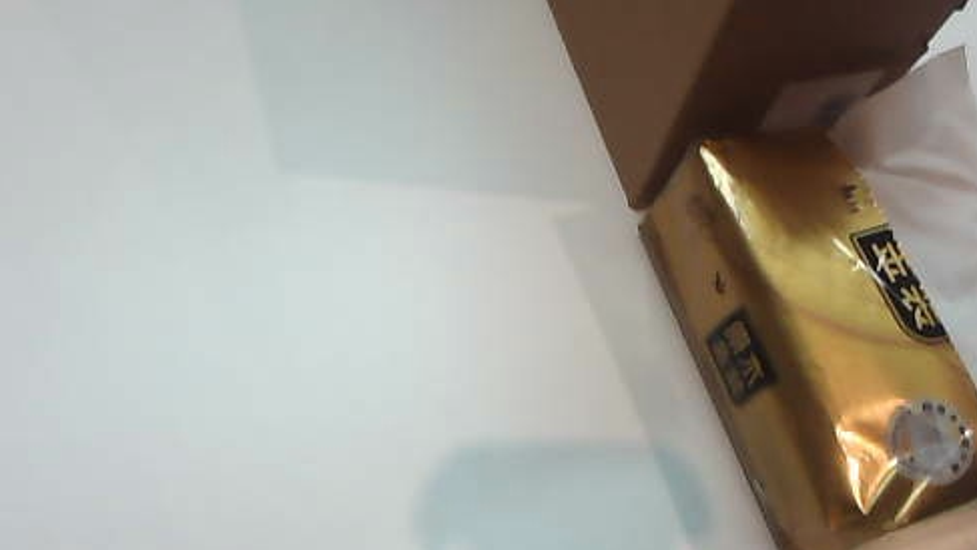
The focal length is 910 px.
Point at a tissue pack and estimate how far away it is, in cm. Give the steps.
Location: (847, 398)
Edge pixels: (793, 135), (954, 507)
Apparent size = sqrt((954 - 793)^2 + (507 - 135)^2) = 405 px
Physical size: about 12.5 cm
Distance from the camera = focal length * physical size / apparent size = 910 * 12.5 / 405 = 28.1 cm
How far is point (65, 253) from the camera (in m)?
0.291
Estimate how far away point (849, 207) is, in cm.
28.7
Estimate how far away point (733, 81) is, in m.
0.287
